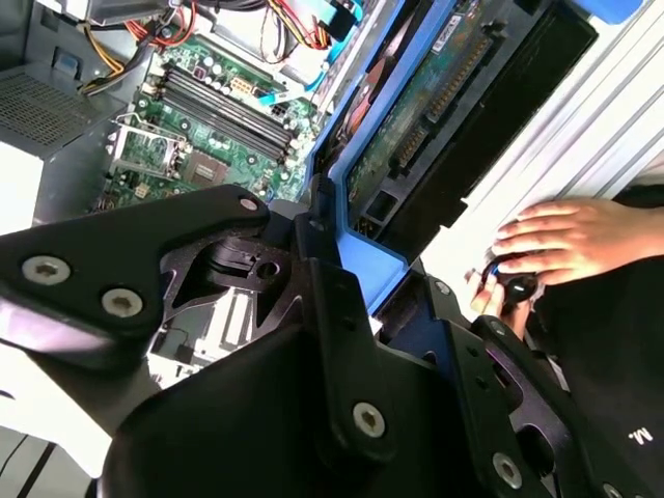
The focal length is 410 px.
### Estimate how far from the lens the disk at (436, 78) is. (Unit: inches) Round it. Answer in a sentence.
Relative to the camera, the disk at (436, 78) sits at a depth of 5 in.

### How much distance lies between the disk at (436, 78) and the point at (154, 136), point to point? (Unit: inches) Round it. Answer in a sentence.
distance from the disk at (436, 78) to the point at (154, 136) is roughly 14 in

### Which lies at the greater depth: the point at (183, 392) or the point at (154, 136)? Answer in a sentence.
For the point at (183, 392) versus the point at (154, 136), the deeper object is the point at (154, 136).

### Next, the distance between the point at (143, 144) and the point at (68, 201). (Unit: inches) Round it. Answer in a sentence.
The point at (68, 201) lies at a distance from the point at (143, 144) of about 4 in.

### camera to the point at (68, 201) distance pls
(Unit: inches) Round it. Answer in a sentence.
Along the camera's viewing axis, the point at (68, 201) is 15 in out.

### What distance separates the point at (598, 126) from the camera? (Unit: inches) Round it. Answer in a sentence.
The camera sees the point at (598, 126) at a depth of 17 in.

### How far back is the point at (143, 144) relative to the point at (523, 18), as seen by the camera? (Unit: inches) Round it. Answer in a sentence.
The depth offset of the point at (143, 144) relative to the point at (523, 18) is 13 in.

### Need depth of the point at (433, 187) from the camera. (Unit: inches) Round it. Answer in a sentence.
Looking through the camera, the point at (433, 187) is about 5 in away.

